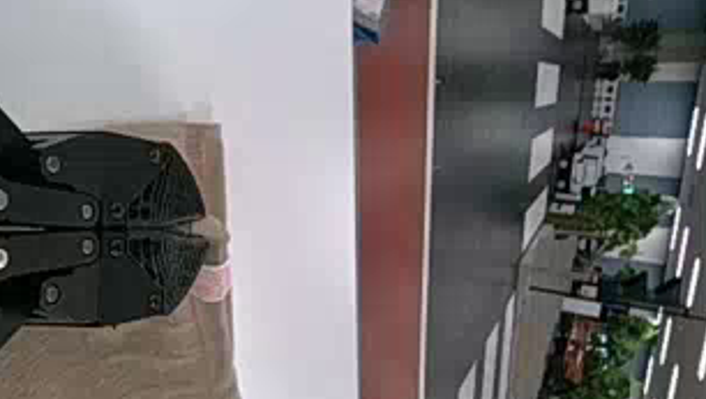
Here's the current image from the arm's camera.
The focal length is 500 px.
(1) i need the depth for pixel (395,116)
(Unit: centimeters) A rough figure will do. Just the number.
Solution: 264
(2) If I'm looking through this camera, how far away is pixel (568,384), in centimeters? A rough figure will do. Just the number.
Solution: 1013
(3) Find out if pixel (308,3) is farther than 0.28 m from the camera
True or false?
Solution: true
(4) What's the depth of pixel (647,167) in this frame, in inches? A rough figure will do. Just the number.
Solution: 540
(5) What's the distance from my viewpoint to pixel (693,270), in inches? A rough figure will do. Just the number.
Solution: 374
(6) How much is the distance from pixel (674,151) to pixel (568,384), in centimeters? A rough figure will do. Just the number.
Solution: 751
